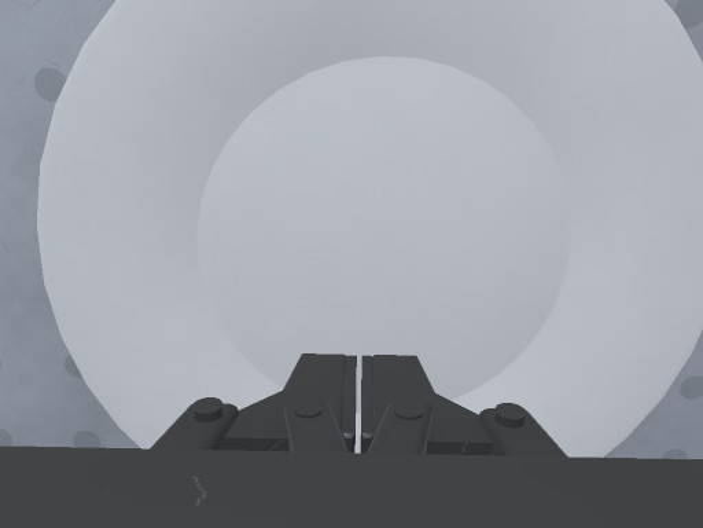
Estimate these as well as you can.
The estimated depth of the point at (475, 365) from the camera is 0.267 m.
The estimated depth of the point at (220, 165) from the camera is 0.236 m.
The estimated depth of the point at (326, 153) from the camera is 0.236 m.
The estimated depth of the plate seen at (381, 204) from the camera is 0.243 m.
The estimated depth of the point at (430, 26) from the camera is 0.218 m.
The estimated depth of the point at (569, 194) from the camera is 0.243 m.
